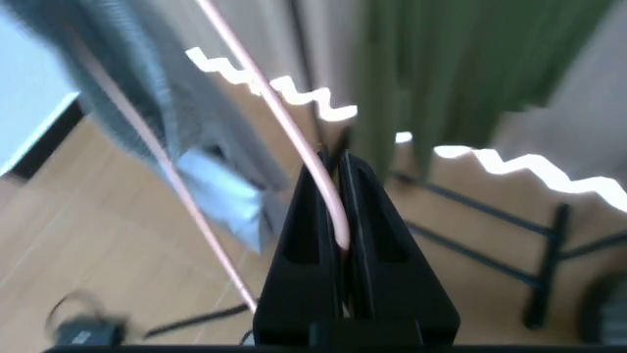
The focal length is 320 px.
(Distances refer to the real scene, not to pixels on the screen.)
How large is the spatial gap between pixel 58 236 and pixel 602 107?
177.3cm

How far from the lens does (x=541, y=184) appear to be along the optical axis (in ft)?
3.18

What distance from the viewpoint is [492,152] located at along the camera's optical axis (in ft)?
3.39

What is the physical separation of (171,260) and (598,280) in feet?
4.26

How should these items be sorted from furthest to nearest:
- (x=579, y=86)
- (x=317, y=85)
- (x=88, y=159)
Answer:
1. (x=88, y=159)
2. (x=317, y=85)
3. (x=579, y=86)

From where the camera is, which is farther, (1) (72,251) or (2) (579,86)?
(1) (72,251)

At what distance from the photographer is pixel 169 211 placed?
3.907ft

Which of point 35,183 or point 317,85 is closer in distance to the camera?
point 317,85

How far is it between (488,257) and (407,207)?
268 millimetres

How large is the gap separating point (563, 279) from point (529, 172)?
32.0 cm

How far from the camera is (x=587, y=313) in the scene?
810 millimetres

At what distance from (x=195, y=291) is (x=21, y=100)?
1131 millimetres

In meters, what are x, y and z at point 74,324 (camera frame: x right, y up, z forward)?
(-0.807, -0.502, 1.074)

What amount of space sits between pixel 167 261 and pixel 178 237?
0.09 m

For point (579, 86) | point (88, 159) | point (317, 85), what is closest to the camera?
point (579, 86)

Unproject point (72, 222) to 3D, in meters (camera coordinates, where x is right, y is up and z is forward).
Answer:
(-0.942, -0.178, 1.241)

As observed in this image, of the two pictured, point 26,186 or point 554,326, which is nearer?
point 554,326

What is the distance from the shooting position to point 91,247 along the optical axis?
3.907 feet

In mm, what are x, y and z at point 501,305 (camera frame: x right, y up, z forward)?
(527, -359, 881)

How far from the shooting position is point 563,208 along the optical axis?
934 millimetres

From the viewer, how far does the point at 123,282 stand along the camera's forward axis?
1125 mm

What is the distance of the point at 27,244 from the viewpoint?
123.5 cm

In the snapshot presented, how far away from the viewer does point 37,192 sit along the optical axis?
1.31 meters
